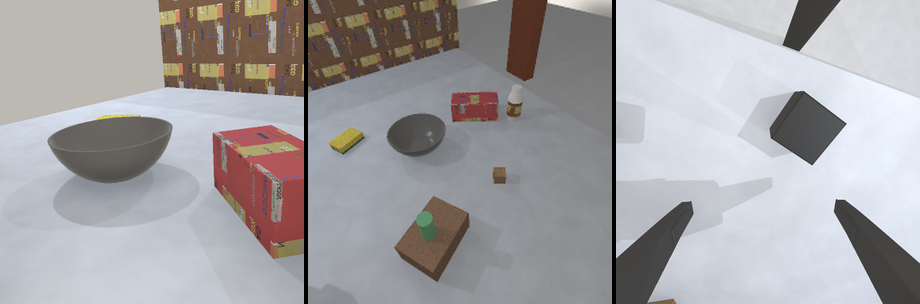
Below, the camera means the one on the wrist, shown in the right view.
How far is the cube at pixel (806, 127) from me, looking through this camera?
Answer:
111 millimetres
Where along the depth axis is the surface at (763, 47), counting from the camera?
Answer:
128 millimetres
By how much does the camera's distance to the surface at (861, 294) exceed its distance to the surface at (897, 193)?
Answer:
51 millimetres
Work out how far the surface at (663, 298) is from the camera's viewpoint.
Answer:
219 millimetres
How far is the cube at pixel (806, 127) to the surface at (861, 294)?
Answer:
255 millimetres
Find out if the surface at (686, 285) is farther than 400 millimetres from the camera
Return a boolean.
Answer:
false
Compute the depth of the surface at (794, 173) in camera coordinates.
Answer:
163 millimetres
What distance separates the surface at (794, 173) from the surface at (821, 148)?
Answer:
53 millimetres
